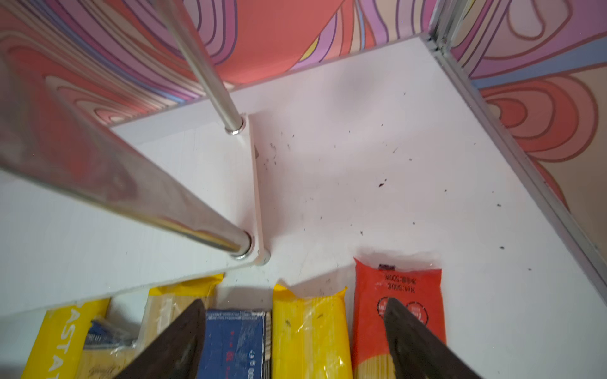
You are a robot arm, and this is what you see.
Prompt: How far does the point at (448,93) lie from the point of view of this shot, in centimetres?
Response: 32.9 centimetres

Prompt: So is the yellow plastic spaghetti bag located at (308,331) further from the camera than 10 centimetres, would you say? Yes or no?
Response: Yes

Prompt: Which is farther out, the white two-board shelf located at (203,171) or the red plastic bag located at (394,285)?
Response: The white two-board shelf

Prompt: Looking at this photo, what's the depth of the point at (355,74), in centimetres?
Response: 38.7 centimetres

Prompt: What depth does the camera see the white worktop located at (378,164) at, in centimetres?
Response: 30.5 centimetres

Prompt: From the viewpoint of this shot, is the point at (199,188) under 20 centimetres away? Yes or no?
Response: No

